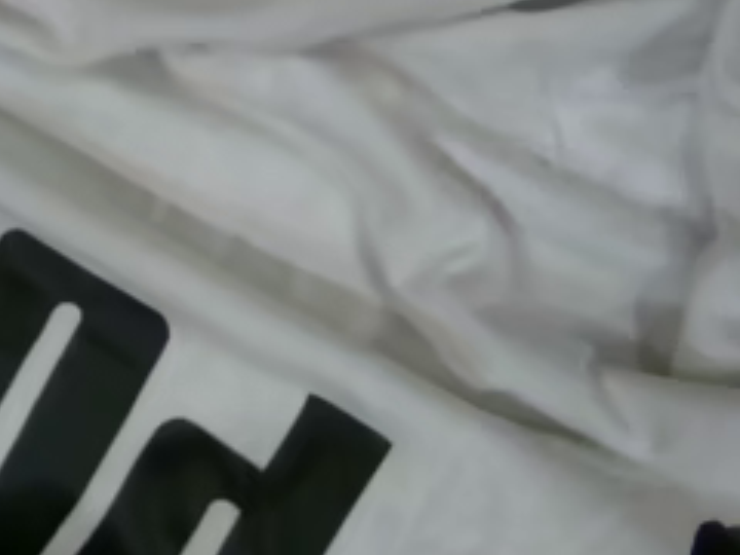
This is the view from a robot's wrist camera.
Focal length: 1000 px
Operator: Now find how far the spot at <337, 152> is from the spot at <331, 377>. Report lengths in inches. Use a full sentence.
Robot: The real-world distance between the spot at <331, 377> and the spot at <337, 152> is approximately 2.1 in.
Operator: What distance is the spot at <485, 504> from the camera at? Report lengths in inches. Use a full sentence.
Robot: The distance from the camera to the spot at <485, 504> is 9.3 in.
Operator: What's the camera depth reading for the spot at <658, 238>? Report lengths in inches. Use a full sentence.
Robot: The z-distance from the camera to the spot at <658, 238> is 9.1 in.
Operator: Now find how far the spot at <149, 454> is from the spot at <581, 334>. Report lengths in inches. Use a full sentence.
Robot: A string stretched from the spot at <581, 334> to the spot at <149, 454> would measure 4.1 in.
